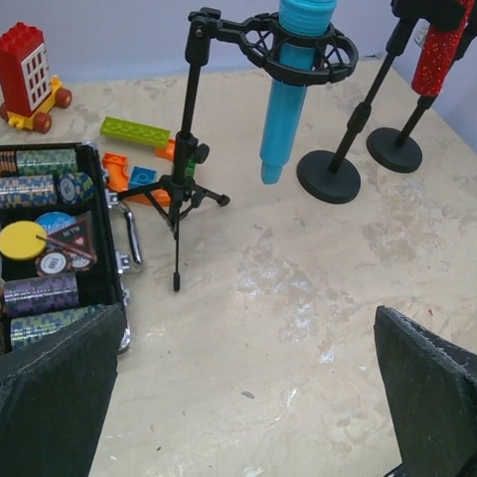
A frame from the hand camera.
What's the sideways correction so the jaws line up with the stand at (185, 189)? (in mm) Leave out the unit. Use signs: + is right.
-92
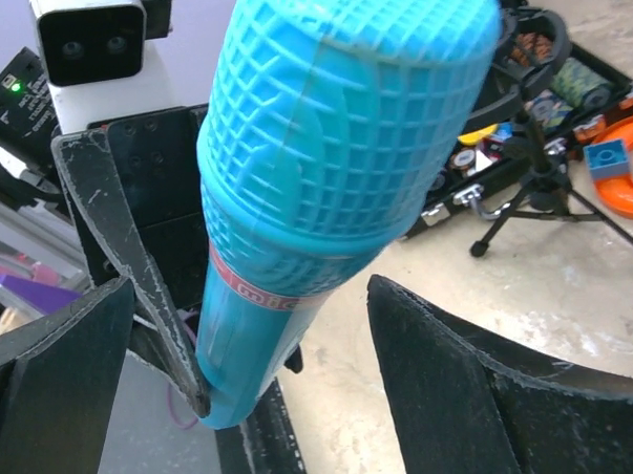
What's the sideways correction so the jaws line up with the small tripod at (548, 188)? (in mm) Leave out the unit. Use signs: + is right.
+279
